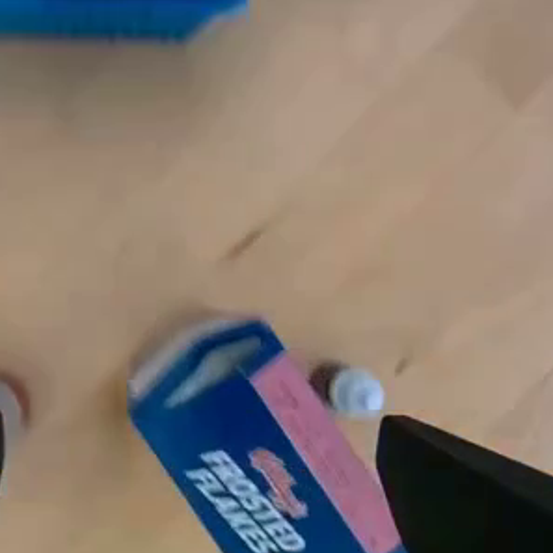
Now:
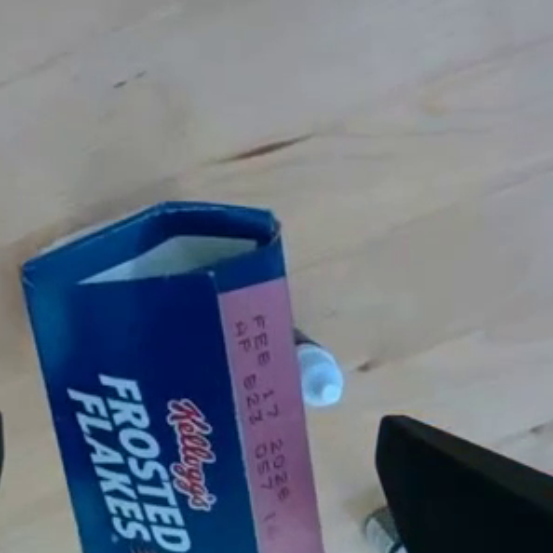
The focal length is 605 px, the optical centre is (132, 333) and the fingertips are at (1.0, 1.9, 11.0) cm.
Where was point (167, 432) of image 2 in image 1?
[256, 473]
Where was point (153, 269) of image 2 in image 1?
[205, 379]
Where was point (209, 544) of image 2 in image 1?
[316, 537]
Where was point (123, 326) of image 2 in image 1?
[201, 421]
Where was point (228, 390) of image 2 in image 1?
[281, 432]
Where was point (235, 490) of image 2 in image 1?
[316, 494]
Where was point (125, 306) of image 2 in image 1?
[198, 409]
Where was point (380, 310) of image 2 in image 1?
[390, 319]
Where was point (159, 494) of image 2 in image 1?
[269, 515]
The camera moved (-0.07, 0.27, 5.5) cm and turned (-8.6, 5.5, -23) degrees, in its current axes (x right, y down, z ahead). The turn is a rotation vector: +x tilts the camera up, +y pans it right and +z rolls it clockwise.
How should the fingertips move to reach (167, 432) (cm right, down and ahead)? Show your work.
Same point in image 1: (256, 473)
Lens distortion: small
Corrected for the turn = (256, 473) rotated by (8.6, -5.5, 23) degrees = (151, 405)
Disparity in y = 405 − 432 = -27 px
Pixels from centre = 405 − 333 = 72 px
Depth = (focal length × move down − pixels from centre × move ahead) ÷ disparity = (605 × 0.27 − 72 × 5.5) ÷ (-27) = (163.35 − 396) ÷ (-27) = -232.65 ÷ (-27) = 8.6 cm
Right of the camera = (x − centre x) × depth ÷ focal length = (167 − 132) × 8.6 ÷ 605 = 0.5 cm
Down from the camera = (y − centre y) × depth ÷ focal length = (432 − 333) × 8.6 ÷ 605 = 1.4 cm
Offset = (right, down, depth) − fingertips = (0.5, 1.4, 8.6) − (1.0, 1.9, 11.0) = (-0.5, -0.5, -2.4) cm
Between the fingers? maybe
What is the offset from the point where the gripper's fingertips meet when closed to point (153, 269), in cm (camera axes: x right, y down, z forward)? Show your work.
Same point in image 1: (205, 379)
Lens distortion: small
Corrected for the turn = (205, 379) rotated by (8.6, -5.5, 23) degrees = (142, 304)
Disparity in y = 304 − 269 = 35 px
Pixels from centre = 304 − 333 = -29 px
Depth = (focal length × move down − pixels from centre × move ahead) ÷ disparity = (605 × 0.27 − (-29) × 5.5) ÷ 35 = (163.35 − (-159.5)) ÷ 35 = 322.85 ÷ 35 = 9.2 cm
Right of the camera = (x − centre x) × depth ÷ focal length = (153 − 132) × 9.2 ÷ 605 = 0.3 cm
Down from the camera = (y − centre y) × depth ÷ focal length = (269 − 333) × 9.2 ÷ 605 = -1.0 cm
Offset = (right, down, depth) − fingertips = (0.3, -1.0, 9.2) − (1.0, 1.9, 11.0) = (-0.7, -2.9, -1.8) cm
Between the fingers? no
